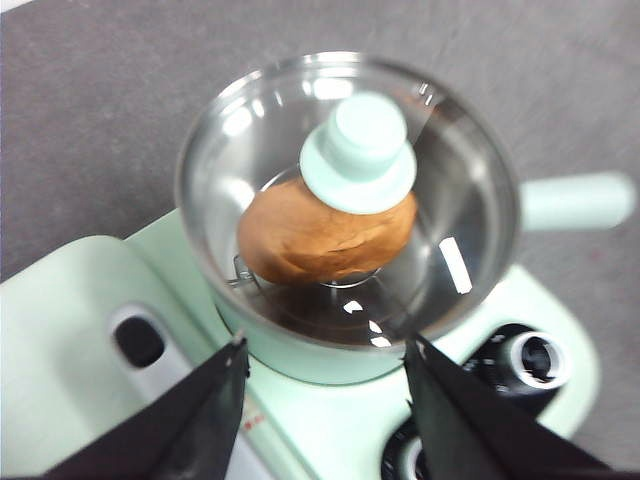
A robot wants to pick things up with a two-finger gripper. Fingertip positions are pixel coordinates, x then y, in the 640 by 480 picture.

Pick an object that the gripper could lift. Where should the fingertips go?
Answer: [[523, 294], [530, 444]]

